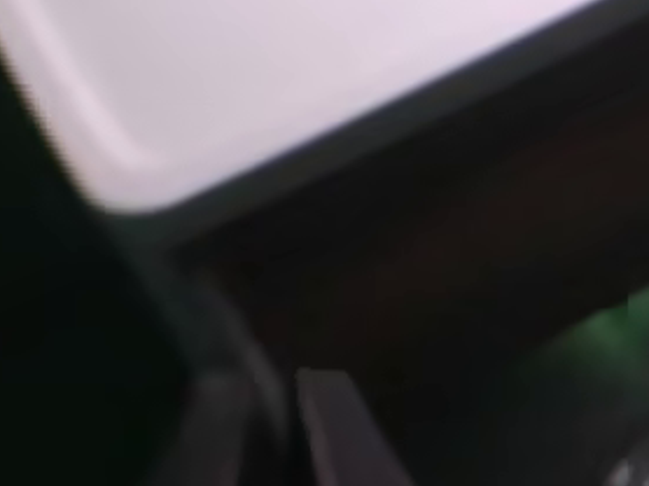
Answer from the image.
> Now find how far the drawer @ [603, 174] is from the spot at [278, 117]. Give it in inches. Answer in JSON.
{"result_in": 5.2}
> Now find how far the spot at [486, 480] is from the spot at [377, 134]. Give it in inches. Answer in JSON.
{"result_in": 9.9}
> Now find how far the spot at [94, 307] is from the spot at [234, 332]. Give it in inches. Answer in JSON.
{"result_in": 12.0}
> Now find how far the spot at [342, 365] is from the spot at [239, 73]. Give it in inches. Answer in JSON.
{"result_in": 4.8}
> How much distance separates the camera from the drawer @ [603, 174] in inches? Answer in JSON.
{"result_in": 14.9}
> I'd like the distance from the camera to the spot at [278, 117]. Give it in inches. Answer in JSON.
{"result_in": 11.5}
